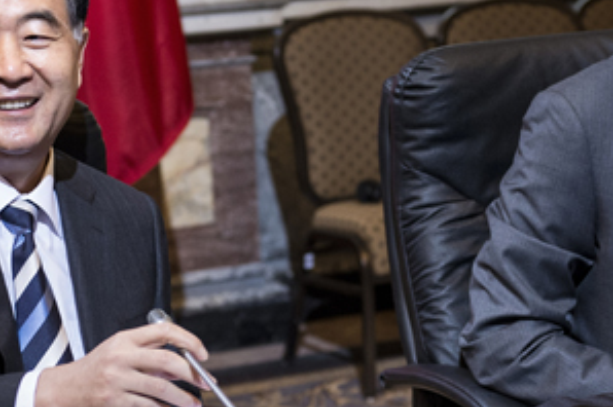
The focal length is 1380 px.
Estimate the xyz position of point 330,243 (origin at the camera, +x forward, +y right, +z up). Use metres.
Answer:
(5.12, 0.09, -0.15)

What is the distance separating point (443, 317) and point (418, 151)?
0.91 feet

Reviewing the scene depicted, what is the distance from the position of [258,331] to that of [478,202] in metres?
2.86

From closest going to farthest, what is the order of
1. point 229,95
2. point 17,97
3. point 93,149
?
point 17,97, point 93,149, point 229,95

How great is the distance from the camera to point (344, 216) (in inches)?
179

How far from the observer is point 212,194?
499 cm

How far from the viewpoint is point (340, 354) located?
488cm

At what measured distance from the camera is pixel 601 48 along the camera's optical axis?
2.40 meters

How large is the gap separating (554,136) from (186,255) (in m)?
2.98

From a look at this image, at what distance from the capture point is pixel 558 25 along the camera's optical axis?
5174 mm

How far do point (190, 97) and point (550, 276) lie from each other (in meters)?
1.93

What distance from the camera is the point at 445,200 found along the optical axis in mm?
2305

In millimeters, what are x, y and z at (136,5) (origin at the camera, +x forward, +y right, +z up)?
(3694, -447, 523)

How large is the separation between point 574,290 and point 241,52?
2.96 metres

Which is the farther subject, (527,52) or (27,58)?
(527,52)

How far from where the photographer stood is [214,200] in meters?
5.00

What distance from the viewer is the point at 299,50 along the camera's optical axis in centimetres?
476

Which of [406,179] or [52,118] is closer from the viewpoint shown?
[52,118]

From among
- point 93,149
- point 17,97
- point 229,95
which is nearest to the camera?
point 17,97

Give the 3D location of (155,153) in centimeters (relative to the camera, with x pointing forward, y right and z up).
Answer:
(375, -41, 14)

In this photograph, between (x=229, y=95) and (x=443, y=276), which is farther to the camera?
(x=229, y=95)

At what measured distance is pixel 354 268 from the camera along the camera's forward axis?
5.21m

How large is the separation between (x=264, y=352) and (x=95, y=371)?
3.61 meters
